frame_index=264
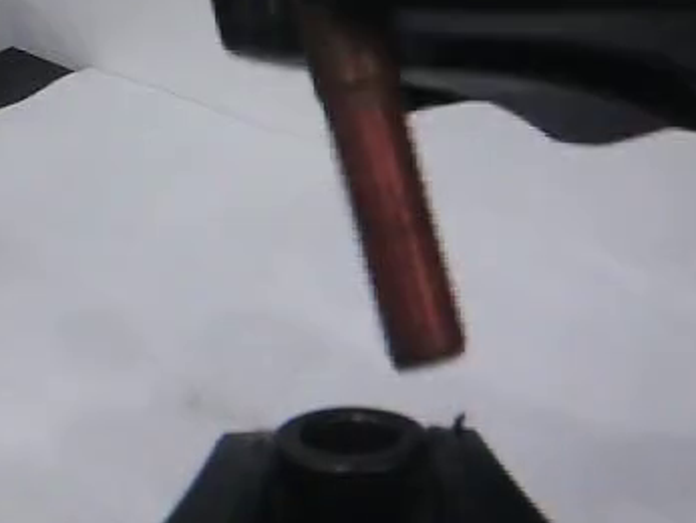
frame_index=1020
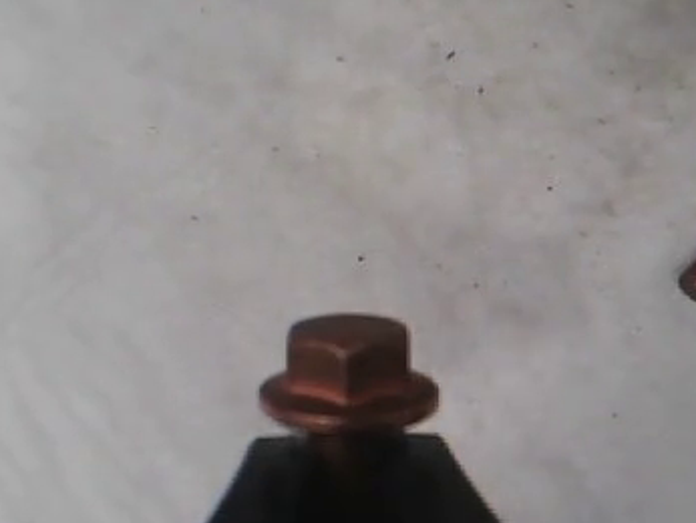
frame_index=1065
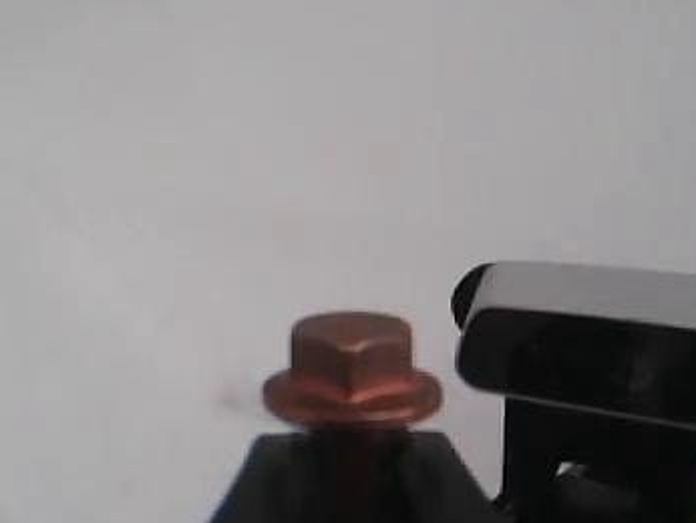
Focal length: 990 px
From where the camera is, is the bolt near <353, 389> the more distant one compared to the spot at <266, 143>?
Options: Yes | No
No
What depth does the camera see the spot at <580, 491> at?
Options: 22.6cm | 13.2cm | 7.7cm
22.6cm
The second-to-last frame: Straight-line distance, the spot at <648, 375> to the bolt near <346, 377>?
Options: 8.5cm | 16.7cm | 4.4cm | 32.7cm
16.7cm
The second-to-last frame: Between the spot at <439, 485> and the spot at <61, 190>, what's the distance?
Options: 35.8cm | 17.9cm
17.9cm
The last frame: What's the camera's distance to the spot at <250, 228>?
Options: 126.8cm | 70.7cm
70.7cm
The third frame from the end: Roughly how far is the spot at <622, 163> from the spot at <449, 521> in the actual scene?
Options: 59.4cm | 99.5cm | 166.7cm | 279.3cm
59.4cm
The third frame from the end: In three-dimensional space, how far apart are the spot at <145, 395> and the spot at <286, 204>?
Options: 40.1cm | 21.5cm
21.5cm
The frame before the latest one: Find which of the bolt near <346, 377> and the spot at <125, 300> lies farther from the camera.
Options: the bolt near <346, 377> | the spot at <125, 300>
the spot at <125, 300>
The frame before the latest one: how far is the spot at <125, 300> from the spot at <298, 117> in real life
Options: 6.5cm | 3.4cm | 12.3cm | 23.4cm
6.5cm
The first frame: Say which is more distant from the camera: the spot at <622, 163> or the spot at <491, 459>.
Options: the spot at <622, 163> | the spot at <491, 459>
the spot at <622, 163>
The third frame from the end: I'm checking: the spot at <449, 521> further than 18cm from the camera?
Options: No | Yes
No
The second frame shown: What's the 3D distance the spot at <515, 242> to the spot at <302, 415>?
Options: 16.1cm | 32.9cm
16.1cm
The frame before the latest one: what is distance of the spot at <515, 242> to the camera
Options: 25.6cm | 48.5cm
25.6cm
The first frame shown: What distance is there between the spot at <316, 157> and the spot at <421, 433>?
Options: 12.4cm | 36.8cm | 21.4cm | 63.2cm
63.2cm
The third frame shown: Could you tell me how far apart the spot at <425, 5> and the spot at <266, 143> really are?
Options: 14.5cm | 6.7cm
14.5cm
